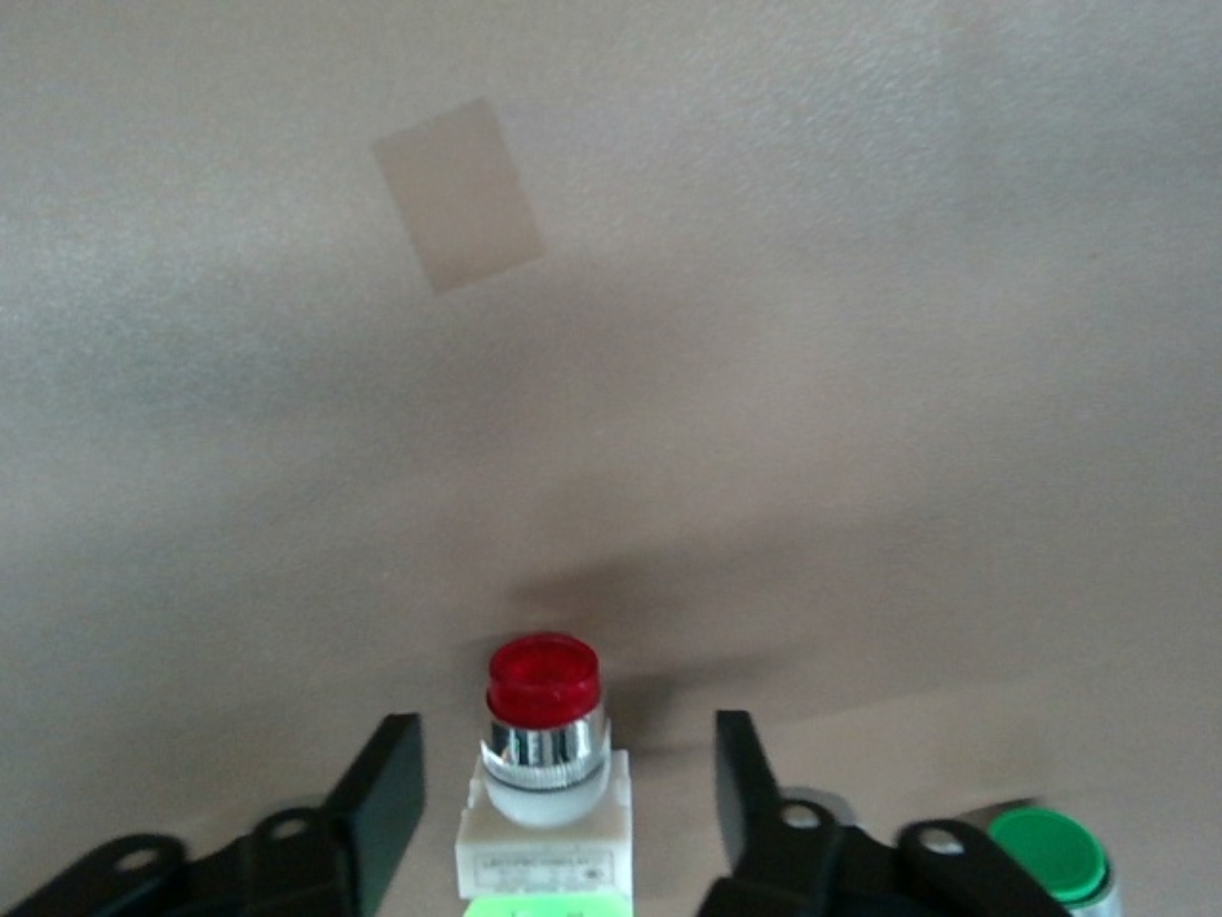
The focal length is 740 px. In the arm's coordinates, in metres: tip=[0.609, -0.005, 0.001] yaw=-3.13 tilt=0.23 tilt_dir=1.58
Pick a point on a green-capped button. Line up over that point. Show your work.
Green-capped button: at (1051, 845)
Where the gripper would land: (570, 746)
Error right in the image ≈ 0.111 m
Error up in the image ≈ -0.029 m
Image right, in the arm's axes = (cos(yaw), sin(yaw)) = (cos(-3.13), sin(-3.13)) = (-1.000, -0.012)
Image up, in the arm's axes = (-sin(yaw), cos(yaw)) = (0.012, -1.000)
Move = error right · image right + error up · image up = 0.111 · (-1.000, -0.012) + (-0.029) · (0.012, -1.000) = (-0.111, 0.028) m
Target = tip + move = (0.609, -0.005) + (-0.111, 0.028) = (0.498, 0.023) m
Length of the move = √((-0.111)² + 0.028²) = 0.114 m
Lined up before moving (within 0.02 m)? 0.114 ≥ 0.02, so no
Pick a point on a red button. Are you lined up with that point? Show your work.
Red button: at (545, 686)
Where the gripper would land: (570, 746)
Error right in the image ≈ -0.004 m
Error up in the image ≈ 0.022 m
Image right, in the arm's axes = (cos(yaw), sin(yaw)) = (cos(-3.13), sin(-3.13)) = (-1.000, -0.012)
Image up, in the arm's axes = (-sin(yaw), cos(yaw)) = (0.012, -1.000)
Move = error right · image right + error up · image up = -0.004 · (-1.000, -0.012) + 0.022 · (0.012, -1.000) = (0.004, -0.022) m
Target = tip + move = (0.609, -0.005) + (0.004, -0.022) = (0.613, -0.027) m
Length of the move = √(0.004² + (-0.022)²) = 0.022 m
Lined up (within 0.02 m)? 0.022 ≥ 0.02, so no
